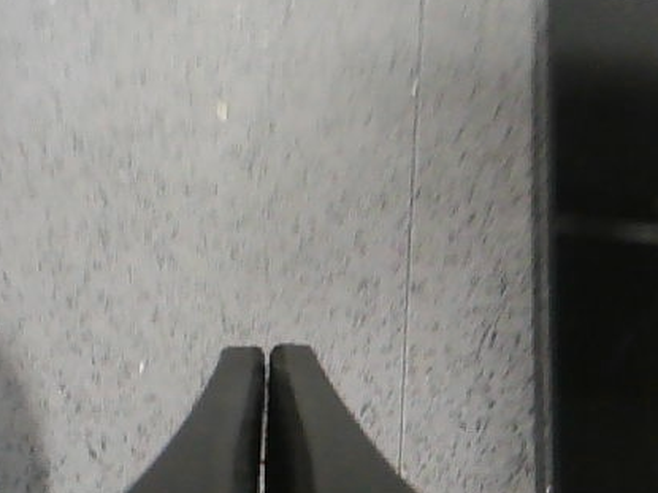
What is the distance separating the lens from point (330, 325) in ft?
1.107

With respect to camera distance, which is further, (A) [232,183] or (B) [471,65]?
(B) [471,65]

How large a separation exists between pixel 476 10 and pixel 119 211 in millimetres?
202

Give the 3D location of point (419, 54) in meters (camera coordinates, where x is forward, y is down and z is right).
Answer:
(0.383, -0.094, 0.044)

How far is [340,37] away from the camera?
1.251ft

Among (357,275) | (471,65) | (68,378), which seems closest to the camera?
(68,378)

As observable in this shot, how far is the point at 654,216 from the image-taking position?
0.361m

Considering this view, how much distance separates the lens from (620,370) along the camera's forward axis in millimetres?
338

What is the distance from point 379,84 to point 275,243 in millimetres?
95

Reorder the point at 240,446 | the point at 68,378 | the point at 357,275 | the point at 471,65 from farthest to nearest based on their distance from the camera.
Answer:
the point at 471,65, the point at 357,275, the point at 68,378, the point at 240,446

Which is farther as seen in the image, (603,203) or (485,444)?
(603,203)

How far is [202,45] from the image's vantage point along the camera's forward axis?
0.374 m

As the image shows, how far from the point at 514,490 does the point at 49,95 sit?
0.874ft

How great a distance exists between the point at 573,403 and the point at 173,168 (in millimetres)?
198

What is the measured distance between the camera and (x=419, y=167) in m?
0.364

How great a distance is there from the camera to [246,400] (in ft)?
0.320

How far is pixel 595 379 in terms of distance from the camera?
337 millimetres

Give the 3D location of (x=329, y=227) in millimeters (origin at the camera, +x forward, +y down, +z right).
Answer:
(351, -8, 0)

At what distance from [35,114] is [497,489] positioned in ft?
0.849

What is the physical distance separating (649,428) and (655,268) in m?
0.068

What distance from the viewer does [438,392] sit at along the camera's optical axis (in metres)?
0.333

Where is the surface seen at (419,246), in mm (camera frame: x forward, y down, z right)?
(352, 0, 40)

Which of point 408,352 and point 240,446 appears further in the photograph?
point 408,352
